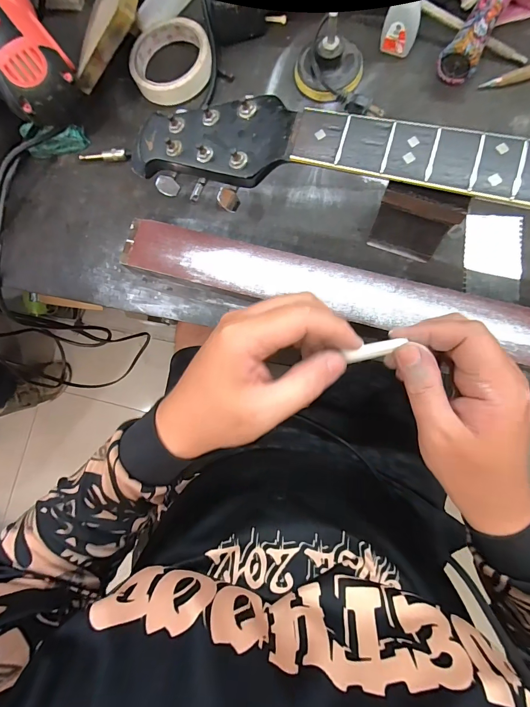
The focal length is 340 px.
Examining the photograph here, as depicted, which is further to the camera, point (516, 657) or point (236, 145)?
point (236, 145)

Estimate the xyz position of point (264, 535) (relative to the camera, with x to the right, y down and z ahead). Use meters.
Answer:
(-0.001, 0.158, 0.298)

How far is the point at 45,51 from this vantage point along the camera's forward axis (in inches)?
13.06

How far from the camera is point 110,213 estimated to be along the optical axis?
38.9 centimetres

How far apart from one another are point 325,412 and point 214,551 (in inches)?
11.05

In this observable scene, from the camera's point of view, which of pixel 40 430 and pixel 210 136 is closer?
pixel 210 136

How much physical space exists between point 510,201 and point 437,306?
0.320 feet

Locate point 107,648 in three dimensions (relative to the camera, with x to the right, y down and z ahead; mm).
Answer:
(-92, 173, 201)

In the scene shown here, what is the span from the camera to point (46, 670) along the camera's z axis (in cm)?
18.7

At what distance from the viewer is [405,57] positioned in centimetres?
37.4

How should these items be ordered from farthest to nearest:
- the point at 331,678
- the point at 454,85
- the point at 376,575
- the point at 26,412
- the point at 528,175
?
the point at 26,412 → the point at 454,85 → the point at 376,575 → the point at 528,175 → the point at 331,678

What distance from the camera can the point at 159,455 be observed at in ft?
0.896

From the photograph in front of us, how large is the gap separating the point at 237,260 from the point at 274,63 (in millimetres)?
250

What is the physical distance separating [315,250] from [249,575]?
0.307 metres

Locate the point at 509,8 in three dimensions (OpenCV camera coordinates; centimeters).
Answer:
(25.9, -36.6, 36.3)

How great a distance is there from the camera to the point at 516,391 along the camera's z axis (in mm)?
209

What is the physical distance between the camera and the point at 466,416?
227 mm

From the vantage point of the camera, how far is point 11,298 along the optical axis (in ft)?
3.425

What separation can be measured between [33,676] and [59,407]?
116.1 centimetres

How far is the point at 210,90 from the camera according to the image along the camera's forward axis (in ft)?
1.283

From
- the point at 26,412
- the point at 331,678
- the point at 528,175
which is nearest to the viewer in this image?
the point at 331,678

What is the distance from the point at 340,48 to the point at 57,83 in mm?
286
